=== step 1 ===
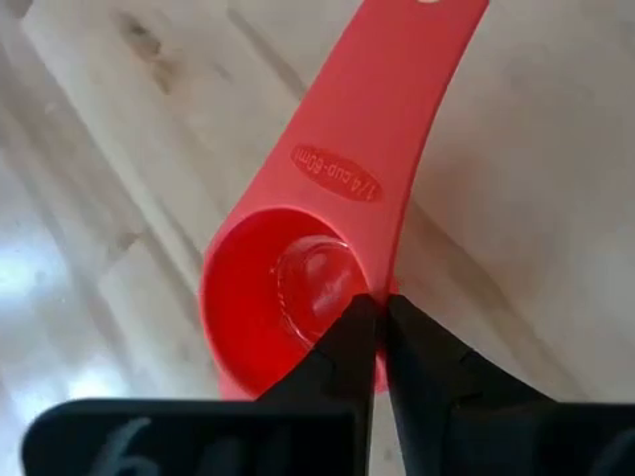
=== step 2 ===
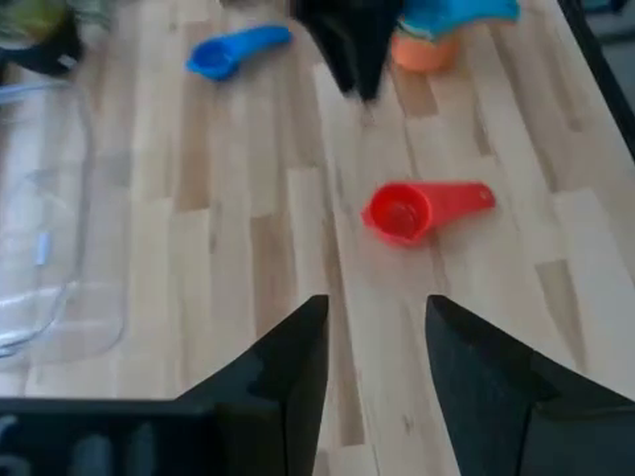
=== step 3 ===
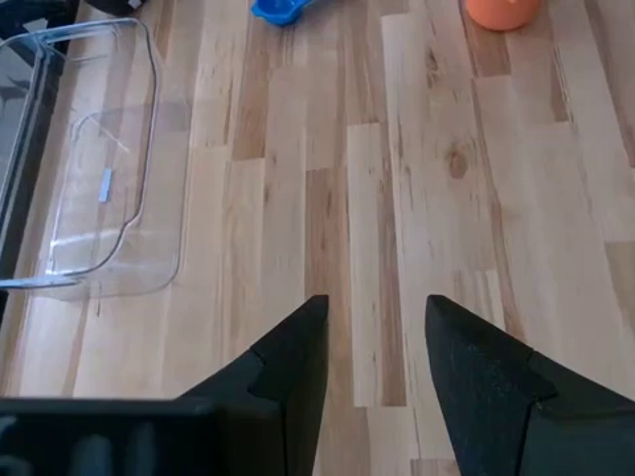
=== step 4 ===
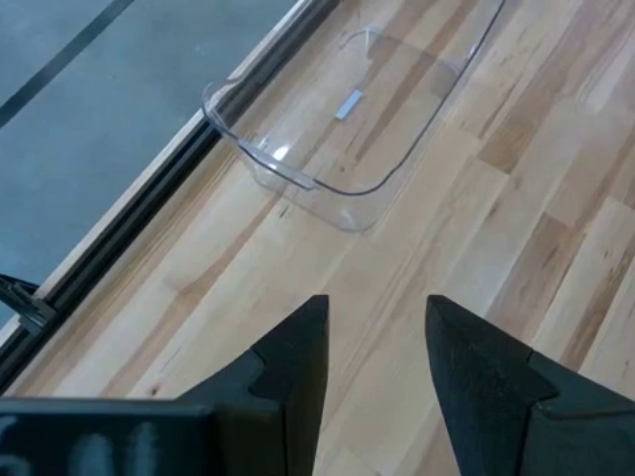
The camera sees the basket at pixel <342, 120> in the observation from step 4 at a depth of 18.0 inches.
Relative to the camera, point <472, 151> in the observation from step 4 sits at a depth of 16.9 inches.
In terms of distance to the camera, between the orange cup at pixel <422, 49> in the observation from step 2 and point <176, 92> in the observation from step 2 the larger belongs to point <176, 92> in the observation from step 2.
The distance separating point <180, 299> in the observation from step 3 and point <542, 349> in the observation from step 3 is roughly 13.1 inches.
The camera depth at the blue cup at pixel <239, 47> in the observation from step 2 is 21.0 inches.
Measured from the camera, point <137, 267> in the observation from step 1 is 8.0 inches away.
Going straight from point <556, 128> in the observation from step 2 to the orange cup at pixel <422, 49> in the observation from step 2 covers 6.7 inches.
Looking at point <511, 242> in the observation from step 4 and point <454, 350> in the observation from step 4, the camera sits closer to point <454, 350> in the observation from step 4.
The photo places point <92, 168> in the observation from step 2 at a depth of 20.3 inches.
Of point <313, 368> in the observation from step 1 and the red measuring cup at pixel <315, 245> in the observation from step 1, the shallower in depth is point <313, 368> in the observation from step 1.
